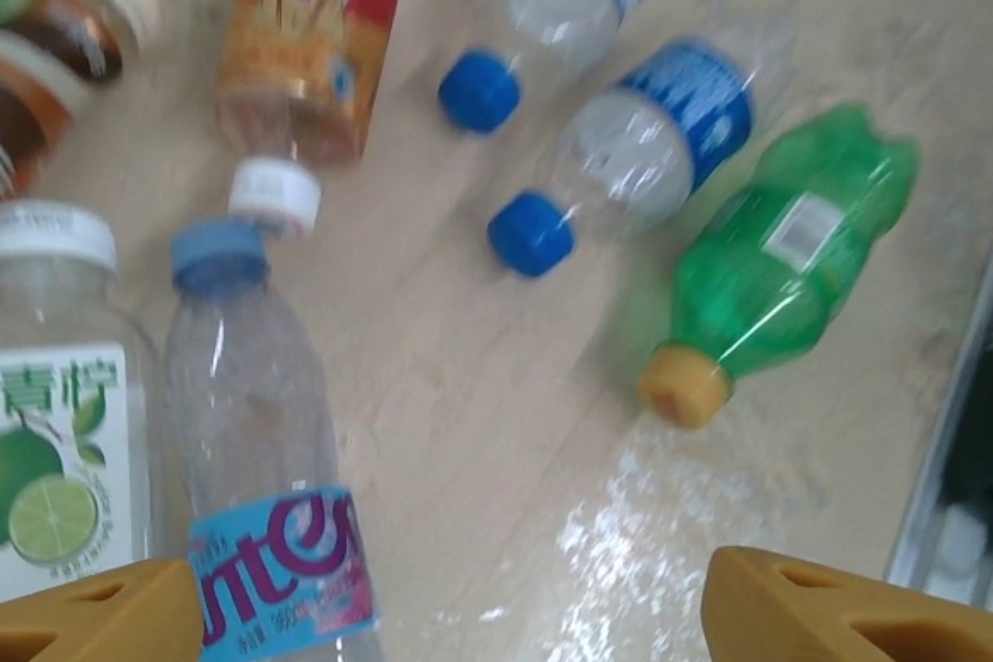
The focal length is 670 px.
- Which way should the camera pan to push the blue label at pixel (267, 533) out of the frame as quickly as possible: right or left?
- right
- Would you agree or disagree with calling it a mistake to say the lime-labelled bottle at pixel (29, 429) is right of the gripper from the camera's view?
- agree
- If a tool sweeps the green bottle at pixel (780, 249) rightward in the camera image, does the green bottle at pixel (780, 249) get closer to the lime-labelled bottle at pixel (29, 429)?
- no
- If the box drawn around the green bottle at pixel (780, 249) is expanded until it covers the blue label at pixel (267, 533) too, which vertical edge of the box stays where it was, the right or left one?
- right
- Calling sorted(objects, key=lambda o: o.y) on pixel coordinates with y pointing down, which is last, the green bottle at pixel (780, 249) or the blue label at pixel (267, 533)?
- the blue label
